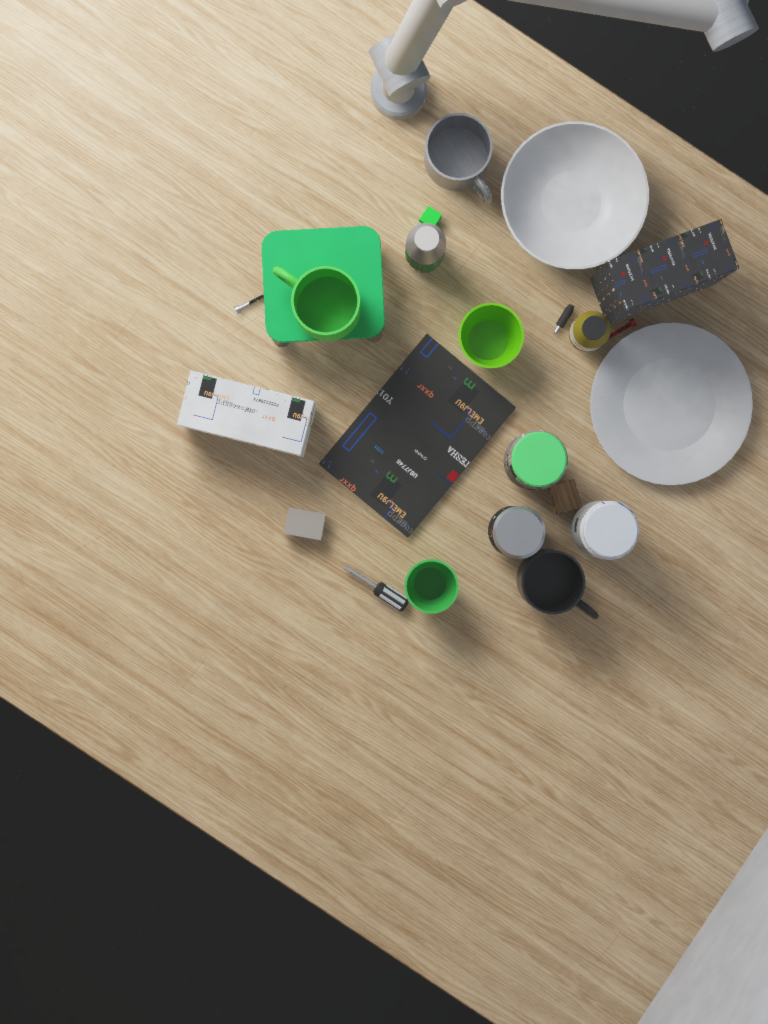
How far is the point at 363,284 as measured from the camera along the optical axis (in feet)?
8.300

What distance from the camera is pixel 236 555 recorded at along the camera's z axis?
264.0cm

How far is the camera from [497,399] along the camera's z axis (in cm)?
262.8

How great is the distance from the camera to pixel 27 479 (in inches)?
103.93

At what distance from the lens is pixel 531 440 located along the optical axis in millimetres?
2507

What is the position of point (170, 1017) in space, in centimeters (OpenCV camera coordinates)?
(-36.4, 86.2, 344.4)

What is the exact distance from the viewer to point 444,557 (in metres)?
2.640

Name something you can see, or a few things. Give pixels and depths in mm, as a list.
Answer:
- book (417,435): 2629 mm
- plate (671,403): 2635 mm

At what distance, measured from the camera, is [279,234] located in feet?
8.299

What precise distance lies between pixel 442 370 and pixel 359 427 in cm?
13.1

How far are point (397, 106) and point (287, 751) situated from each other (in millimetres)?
849

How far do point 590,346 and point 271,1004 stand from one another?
1.441 meters

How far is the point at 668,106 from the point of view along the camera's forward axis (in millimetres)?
3436

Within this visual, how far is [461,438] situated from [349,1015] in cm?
126.5

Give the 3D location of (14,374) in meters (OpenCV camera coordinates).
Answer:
(-0.483, -0.180, 2.639)
